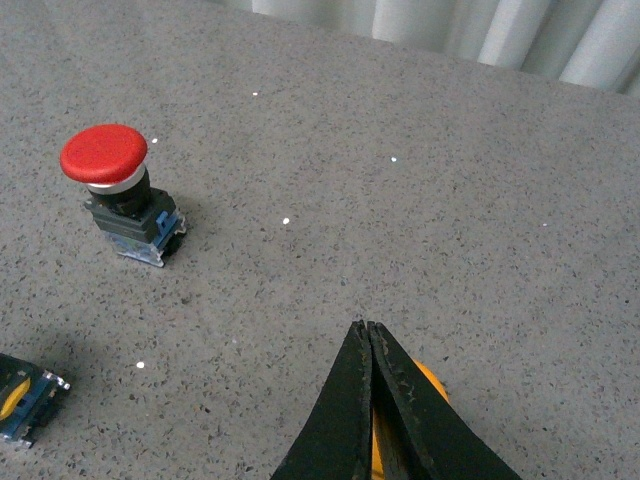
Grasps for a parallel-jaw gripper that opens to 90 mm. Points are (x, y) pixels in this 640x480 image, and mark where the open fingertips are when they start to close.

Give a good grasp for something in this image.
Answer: [[62, 214], [178, 169]]

